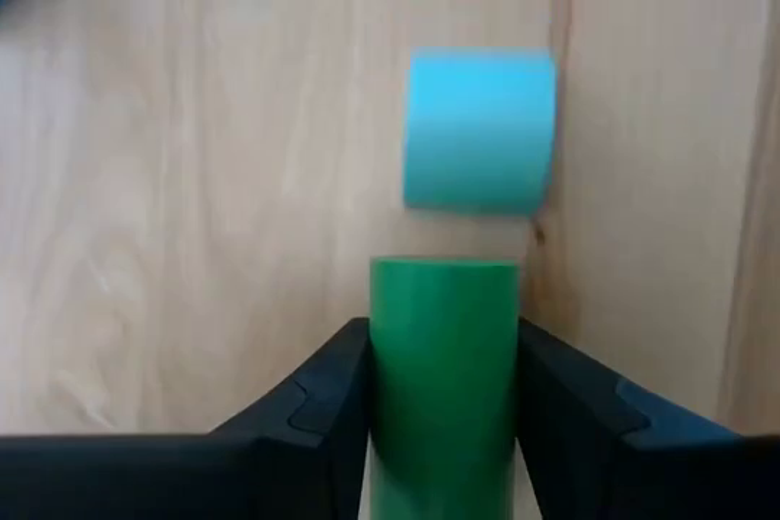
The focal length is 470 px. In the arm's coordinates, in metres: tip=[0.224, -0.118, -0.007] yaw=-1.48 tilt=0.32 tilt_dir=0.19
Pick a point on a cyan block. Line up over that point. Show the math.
Cyan block: at (481, 130)
Going straight down, the gripper lands at: (434, 345)
Offset right in the image: about 0.008 m
Offset up in the image: about 0.045 m
Image right, in the arm's axes = (cos(yaw), sin(yaw)) = (cos(-1.48), sin(-1.48)) = (0.091, -0.996)
Image up, in the arm's axes = (-sin(yaw), cos(yaw)) = (0.996, 0.091)
Move = offset right * image right + offset up * image up = 0.008 * (0.091, -0.996) + 0.045 * (0.996, 0.091) = (0.046, -0.004) m
Goal = tip + move = (0.224, -0.118) + (0.046, -0.004) = (0.270, -0.122) m
Length of the move = sqrt(0.046^2 + (-0.004)^2) = 0.046 m
Lined up already (within 0.02 m)? 0.046 >= 0.02, so no
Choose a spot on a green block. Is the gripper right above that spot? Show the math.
Green block: at (447, 360)
Going straight down, the gripper lands at: (434, 345)
Offset right in the image: about 0.000 m
Offset up in the image: about 0.003 m
Image right, in the arm's axes = (cos(yaw), sin(yaw)) = (cos(-1.48), sin(-1.48)) = (0.091, -0.996)
Image up, in the arm's axes = (-sin(yaw), cos(yaw)) = (0.996, 0.091)
Move = offset right * image right + offset up * image up = 0.000 * (0.091, -0.996) + 0.003 * (0.996, 0.091) = (0.003, 0.000) m
Goal = tip + move = (0.224, -0.118) + (0.003, 0.000) = (0.227, -0.118) m
Length of the move = sqrt(0.003^2 + 0.000^2) = 0.003 m
Lined up (within 0.02 m)? 0.003 < 0.02, so yes
